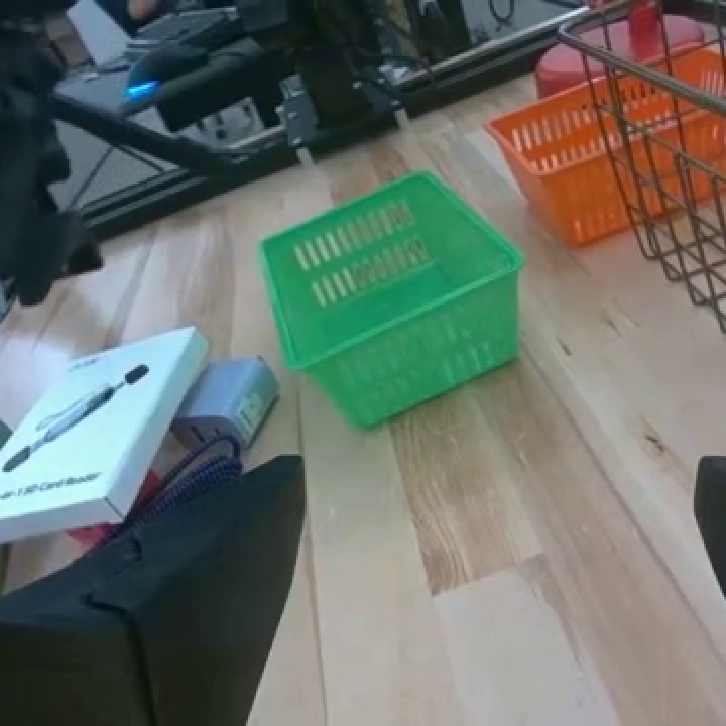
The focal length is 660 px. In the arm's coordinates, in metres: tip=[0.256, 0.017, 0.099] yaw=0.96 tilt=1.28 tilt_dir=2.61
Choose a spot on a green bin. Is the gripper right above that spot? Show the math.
Green bin: at (388, 293)
Where the gripper would land: below the image
Gap right in the image ≈ -0.077 m
Gap up in the image ≈ 0.279 m
Image right, in the arm's axes = (cos(yaw), sin(yaw)) = (cos(0.96), sin(0.96)) = (0.574, 0.819)
Image up, in the arm's axes = (-sin(yaw), cos(yaw)) = (-0.819, 0.574)
Move = gap right × image right + gap up × image up = -0.077 × (0.574, 0.819) + 0.279 × (-0.819, 0.574) = (-0.273, 0.097) m
Target = tip + move = (0.256, 0.017) + (-0.273, 0.097) = (-0.017, 0.114) m
Distance to move = √((-0.273)² + 0.097²) = 0.290 m
Lined up (within 0.02 m)? 0.290 ≥ 0.02, so no
